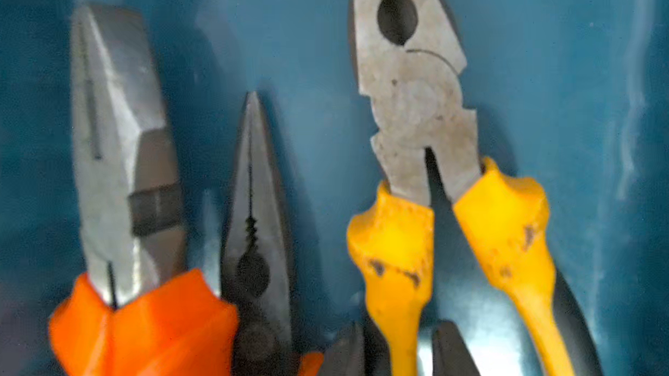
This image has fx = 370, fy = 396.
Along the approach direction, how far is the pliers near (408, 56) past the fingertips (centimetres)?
2.0
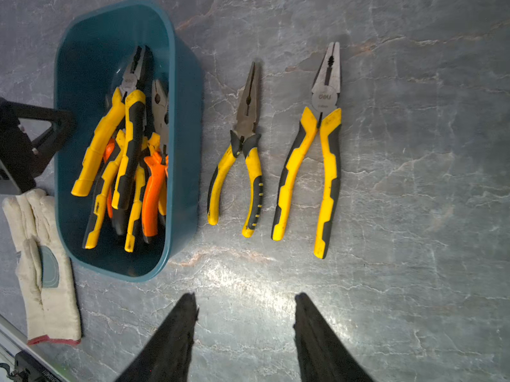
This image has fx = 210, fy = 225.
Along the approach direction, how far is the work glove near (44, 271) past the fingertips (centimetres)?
19.8
